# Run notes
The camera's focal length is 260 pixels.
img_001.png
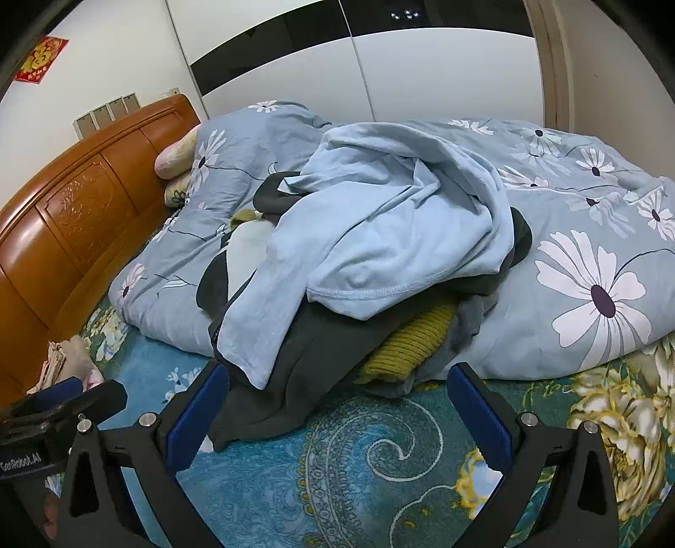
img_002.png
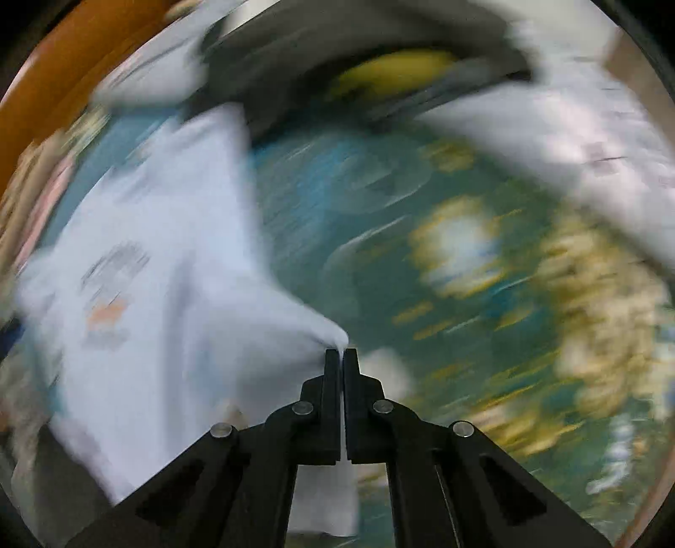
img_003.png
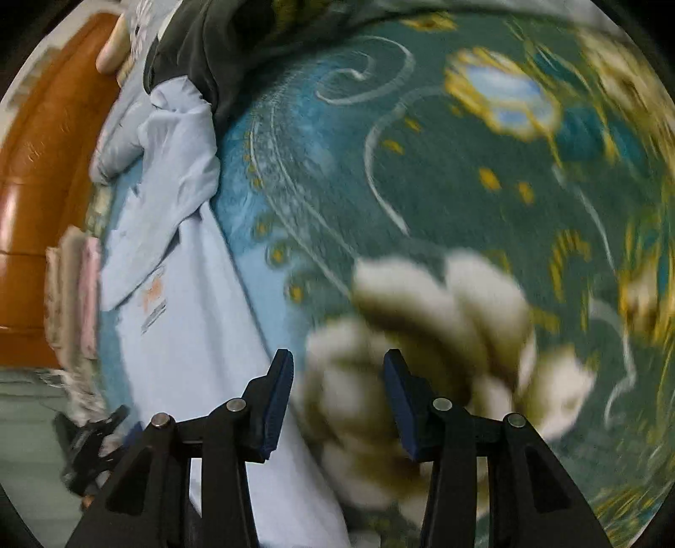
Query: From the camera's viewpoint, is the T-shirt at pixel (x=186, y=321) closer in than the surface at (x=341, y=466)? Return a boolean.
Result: false
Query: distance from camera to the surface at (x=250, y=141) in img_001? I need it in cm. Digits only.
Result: 70.6
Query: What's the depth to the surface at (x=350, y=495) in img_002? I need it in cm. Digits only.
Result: 16.5
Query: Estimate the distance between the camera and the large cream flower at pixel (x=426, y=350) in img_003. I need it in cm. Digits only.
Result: 12.1
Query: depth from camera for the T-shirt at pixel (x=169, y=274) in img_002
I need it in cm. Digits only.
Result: 21.6
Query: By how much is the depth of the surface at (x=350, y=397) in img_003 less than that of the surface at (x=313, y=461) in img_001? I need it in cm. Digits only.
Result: 9.8
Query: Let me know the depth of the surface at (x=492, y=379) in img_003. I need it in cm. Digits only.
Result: 10.3
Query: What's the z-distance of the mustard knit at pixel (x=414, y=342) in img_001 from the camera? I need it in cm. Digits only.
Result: 21.9
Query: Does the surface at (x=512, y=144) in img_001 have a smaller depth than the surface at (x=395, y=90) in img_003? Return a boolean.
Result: false
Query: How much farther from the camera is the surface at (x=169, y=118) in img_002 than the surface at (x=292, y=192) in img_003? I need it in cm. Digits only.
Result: 11.6
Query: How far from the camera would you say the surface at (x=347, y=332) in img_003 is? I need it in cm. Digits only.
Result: 14.0
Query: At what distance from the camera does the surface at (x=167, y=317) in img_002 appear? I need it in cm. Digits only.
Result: 20.5
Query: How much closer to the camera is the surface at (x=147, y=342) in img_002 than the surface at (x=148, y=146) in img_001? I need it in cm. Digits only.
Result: 66.1
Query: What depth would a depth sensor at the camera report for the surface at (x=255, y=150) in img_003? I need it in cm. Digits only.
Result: 20.3
